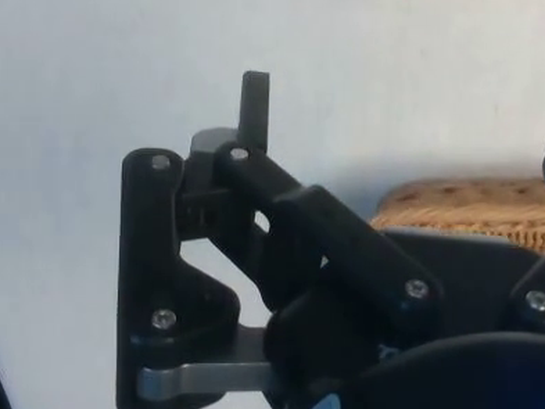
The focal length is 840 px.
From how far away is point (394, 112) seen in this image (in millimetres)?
473

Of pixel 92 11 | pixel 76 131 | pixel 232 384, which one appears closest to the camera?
pixel 232 384

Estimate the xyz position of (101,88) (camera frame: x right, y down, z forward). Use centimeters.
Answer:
(-9.1, -6.2, 46.1)

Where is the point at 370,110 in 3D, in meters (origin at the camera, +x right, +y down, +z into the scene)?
(0.055, -0.053, 0.472)

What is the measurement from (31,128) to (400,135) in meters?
0.206

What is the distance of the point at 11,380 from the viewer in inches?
23.95

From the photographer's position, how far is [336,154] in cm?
49.0

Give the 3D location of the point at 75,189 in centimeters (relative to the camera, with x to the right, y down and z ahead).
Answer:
(-11.6, -0.9, 50.3)

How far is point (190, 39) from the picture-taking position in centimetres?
44.4

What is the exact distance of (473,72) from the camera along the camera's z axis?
1.502 ft

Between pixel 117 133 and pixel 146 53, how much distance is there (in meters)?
0.054

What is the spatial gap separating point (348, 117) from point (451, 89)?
2.30 inches

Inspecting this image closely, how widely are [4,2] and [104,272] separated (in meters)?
0.185

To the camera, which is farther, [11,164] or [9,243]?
[9,243]

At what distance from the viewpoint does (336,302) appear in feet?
0.470

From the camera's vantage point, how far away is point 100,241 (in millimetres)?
529

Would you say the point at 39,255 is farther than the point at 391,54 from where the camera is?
Yes

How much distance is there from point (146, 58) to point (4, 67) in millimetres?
74

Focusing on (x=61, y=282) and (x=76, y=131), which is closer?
(x=76, y=131)

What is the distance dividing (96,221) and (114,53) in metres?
0.116

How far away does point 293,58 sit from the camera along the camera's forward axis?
45.1 centimetres

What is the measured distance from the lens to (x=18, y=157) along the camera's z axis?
1.603 ft

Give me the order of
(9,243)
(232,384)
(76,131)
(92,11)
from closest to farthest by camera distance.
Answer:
1. (232,384)
2. (92,11)
3. (76,131)
4. (9,243)
